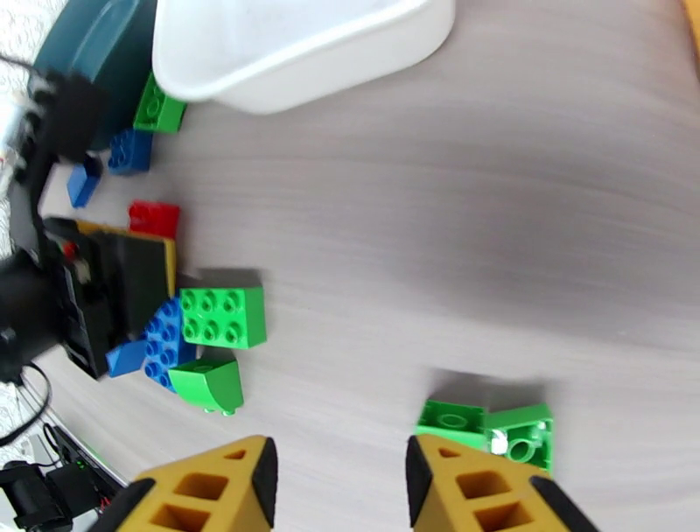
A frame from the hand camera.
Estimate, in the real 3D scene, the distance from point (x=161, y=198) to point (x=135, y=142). 4.8 cm
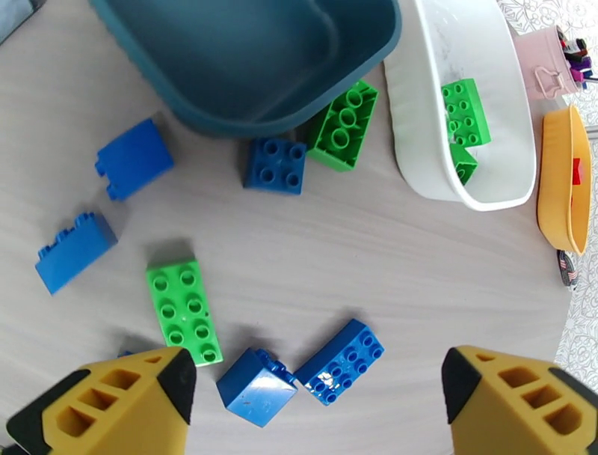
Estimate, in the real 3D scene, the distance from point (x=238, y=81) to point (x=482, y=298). 33.6 cm
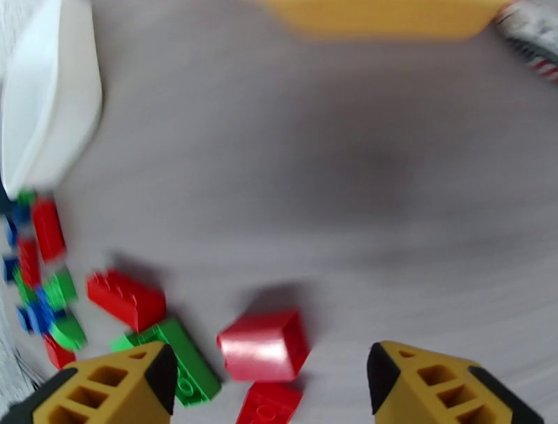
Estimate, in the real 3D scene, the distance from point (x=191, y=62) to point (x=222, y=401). 24.9 cm
